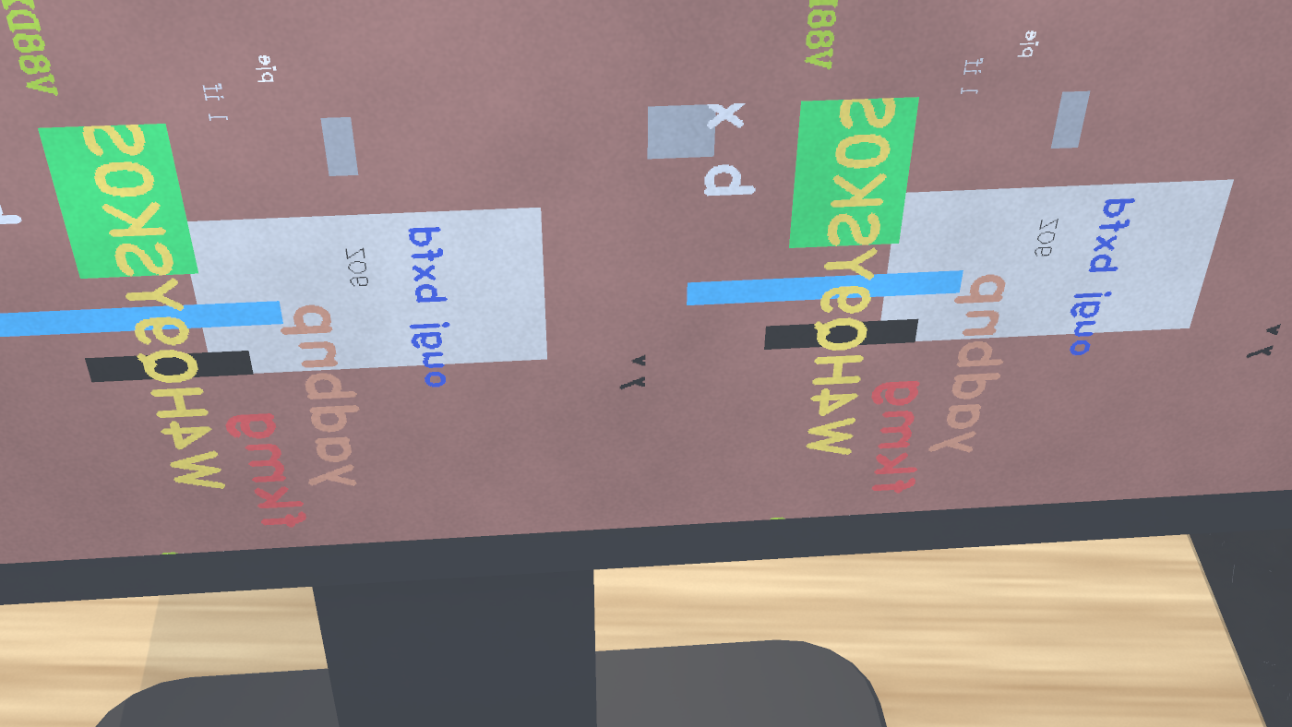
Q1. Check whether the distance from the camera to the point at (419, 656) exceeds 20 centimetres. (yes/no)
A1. Yes.

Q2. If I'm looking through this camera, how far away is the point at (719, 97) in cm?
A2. 21.2

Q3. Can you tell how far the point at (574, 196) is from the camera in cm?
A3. 22.0

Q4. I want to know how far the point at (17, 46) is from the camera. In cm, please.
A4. 19.7

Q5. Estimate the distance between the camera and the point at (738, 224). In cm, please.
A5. 22.6

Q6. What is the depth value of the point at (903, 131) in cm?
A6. 21.8

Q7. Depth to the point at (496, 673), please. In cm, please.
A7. 30.1

